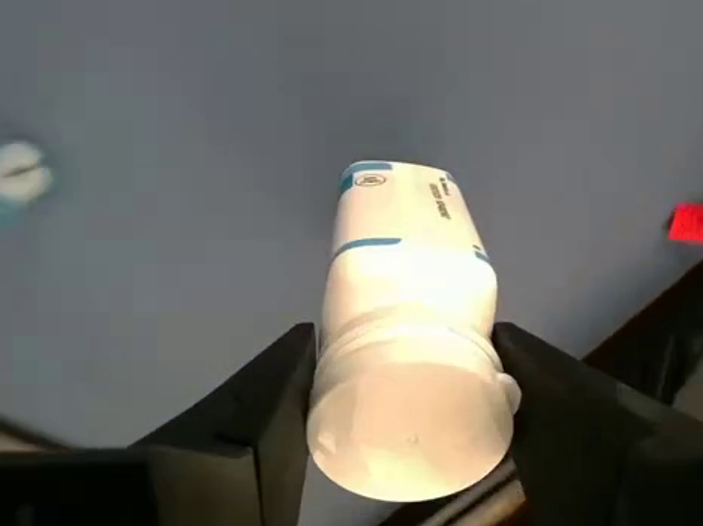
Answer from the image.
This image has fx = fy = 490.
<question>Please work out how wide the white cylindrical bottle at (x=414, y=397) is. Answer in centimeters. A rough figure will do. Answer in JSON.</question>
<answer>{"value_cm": 3}</answer>
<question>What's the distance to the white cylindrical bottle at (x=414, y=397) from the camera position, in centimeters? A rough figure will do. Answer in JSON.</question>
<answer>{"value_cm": 8}</answer>
